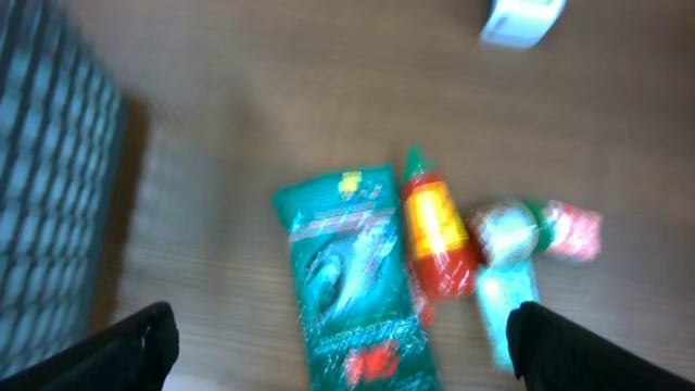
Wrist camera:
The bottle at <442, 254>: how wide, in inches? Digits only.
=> 2.3
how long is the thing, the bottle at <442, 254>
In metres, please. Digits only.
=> 0.161
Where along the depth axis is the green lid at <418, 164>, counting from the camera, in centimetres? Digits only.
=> 42.2
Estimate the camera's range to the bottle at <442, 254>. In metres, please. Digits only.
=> 0.379
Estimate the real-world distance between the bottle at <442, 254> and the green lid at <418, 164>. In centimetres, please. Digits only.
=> 11.1
